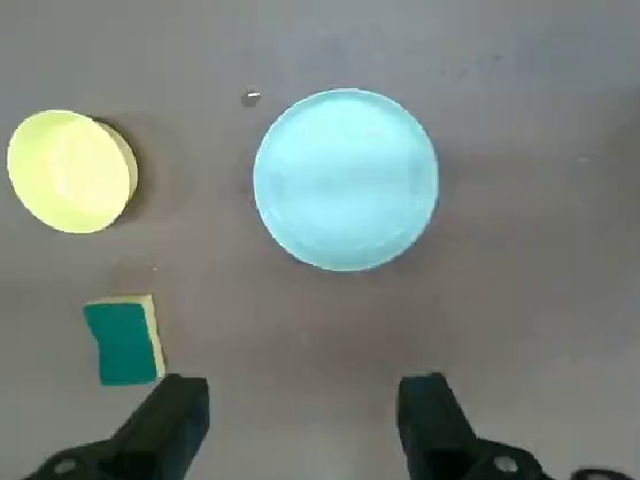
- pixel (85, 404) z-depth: 571 mm
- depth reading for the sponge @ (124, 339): 507 mm
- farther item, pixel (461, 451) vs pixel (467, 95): Pixel (467, 95)
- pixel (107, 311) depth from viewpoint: 498 mm
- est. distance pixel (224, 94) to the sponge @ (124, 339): 293 mm
